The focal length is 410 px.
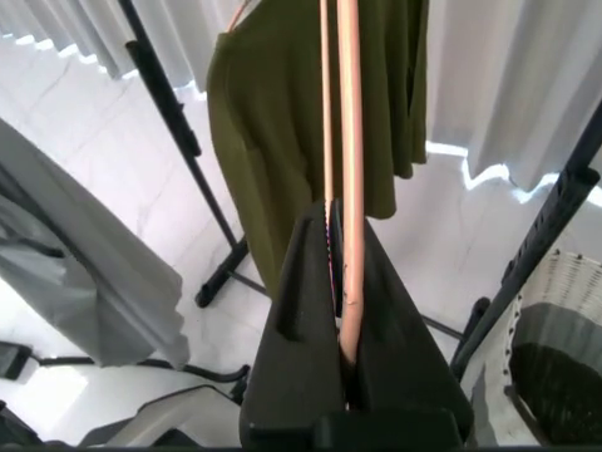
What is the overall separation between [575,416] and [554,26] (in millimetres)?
884

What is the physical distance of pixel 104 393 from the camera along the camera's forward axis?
1.114 meters

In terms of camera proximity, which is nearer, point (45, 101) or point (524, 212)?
point (524, 212)

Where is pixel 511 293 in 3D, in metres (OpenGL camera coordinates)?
(0.343, -0.110, -0.662)

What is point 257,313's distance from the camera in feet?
3.983

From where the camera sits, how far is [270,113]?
0.440 meters

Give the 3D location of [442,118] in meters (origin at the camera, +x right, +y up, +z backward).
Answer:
(0.472, 0.359, -1.359)

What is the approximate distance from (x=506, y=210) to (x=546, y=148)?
9.23 inches

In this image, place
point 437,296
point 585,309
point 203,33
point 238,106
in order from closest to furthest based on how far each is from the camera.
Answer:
point 238,106
point 585,309
point 437,296
point 203,33

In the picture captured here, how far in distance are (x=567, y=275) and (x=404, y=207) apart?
64.0 centimetres

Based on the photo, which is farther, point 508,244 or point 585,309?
point 508,244

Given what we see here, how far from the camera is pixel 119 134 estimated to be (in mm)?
1784

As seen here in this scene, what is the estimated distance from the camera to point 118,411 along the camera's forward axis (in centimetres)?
108.0

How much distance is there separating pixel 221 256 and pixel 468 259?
77.8 cm

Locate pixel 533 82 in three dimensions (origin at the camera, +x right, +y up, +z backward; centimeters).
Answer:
(61.0, 37.7, -106.1)

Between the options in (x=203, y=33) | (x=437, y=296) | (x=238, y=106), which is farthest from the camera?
(x=203, y=33)

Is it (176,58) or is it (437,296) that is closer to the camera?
(437,296)

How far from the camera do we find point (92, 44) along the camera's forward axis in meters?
1.950

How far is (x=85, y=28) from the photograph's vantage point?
6.213 ft

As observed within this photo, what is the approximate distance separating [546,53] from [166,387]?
1.308 meters

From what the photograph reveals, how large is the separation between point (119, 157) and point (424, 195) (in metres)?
1.241

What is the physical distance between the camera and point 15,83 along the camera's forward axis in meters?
2.172

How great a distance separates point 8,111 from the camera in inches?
79.97
